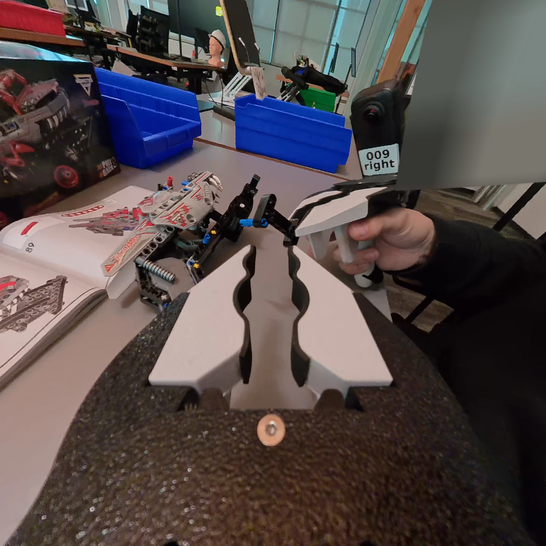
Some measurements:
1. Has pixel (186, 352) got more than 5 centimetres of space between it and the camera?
yes
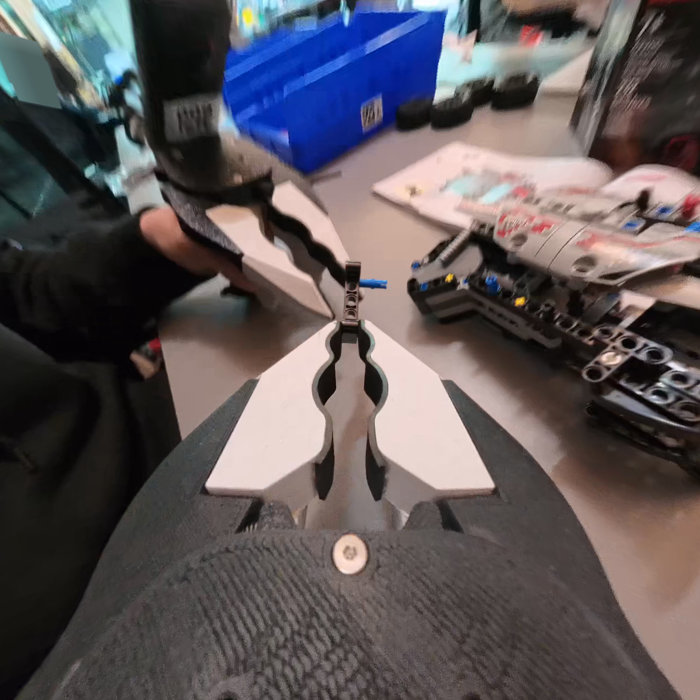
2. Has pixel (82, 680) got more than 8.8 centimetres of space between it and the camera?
no
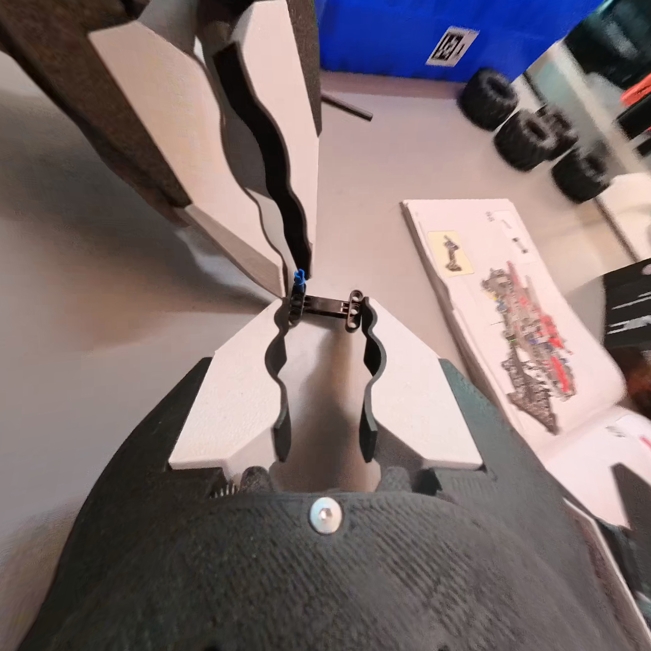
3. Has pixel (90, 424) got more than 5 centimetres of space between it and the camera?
yes
